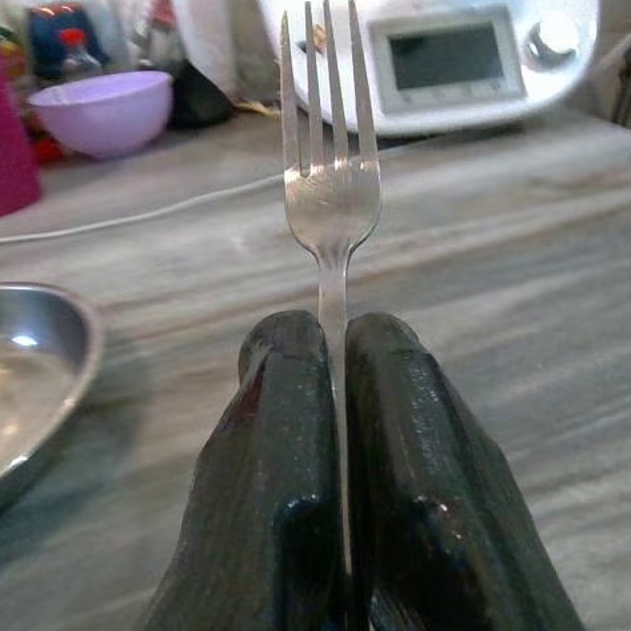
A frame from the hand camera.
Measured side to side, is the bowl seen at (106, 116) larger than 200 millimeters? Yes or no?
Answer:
No
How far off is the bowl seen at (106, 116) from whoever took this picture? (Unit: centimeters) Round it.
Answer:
50
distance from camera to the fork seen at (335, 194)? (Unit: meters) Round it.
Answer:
0.13
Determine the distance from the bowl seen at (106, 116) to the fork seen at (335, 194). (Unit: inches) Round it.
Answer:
17
